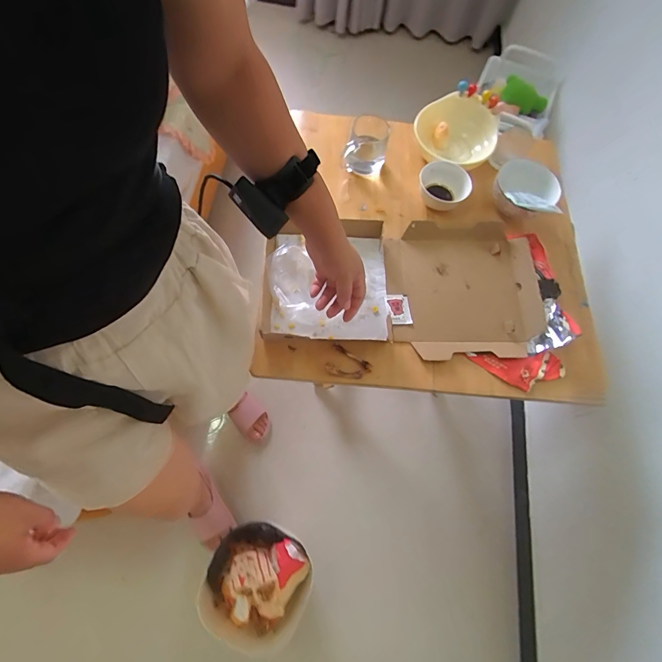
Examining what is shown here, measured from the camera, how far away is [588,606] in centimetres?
94.3

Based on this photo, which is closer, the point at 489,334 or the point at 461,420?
the point at 489,334

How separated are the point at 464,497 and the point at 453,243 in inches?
31.20

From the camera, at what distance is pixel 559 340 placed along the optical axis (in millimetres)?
692

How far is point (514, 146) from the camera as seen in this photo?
89.8cm

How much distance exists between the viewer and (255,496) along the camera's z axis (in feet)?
4.309

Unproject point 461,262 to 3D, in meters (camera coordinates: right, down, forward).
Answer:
(0.272, -0.143, 0.773)

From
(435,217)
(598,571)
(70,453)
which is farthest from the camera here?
(598,571)

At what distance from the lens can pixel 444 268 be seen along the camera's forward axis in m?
0.769

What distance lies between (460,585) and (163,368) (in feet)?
3.854

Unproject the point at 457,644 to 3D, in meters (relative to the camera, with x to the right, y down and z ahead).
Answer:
(0.368, 0.912, 1.078)

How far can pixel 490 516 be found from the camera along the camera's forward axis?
1120 mm

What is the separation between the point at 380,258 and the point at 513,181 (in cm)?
40.0

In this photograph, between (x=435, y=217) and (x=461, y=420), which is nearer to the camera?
(x=435, y=217)

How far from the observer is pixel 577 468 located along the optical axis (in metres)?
1.009

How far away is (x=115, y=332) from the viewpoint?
340 mm

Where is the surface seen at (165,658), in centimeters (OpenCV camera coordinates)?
(-50.0, 98.9, 111.7)

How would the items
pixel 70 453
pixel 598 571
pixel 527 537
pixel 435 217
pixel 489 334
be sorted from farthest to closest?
pixel 527 537
pixel 598 571
pixel 435 217
pixel 489 334
pixel 70 453

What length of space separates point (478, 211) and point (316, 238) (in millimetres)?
585

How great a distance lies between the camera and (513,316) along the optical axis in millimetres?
736

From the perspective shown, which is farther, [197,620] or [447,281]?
[197,620]

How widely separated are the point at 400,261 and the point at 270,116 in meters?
0.463

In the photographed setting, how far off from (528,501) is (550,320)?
25.71 inches
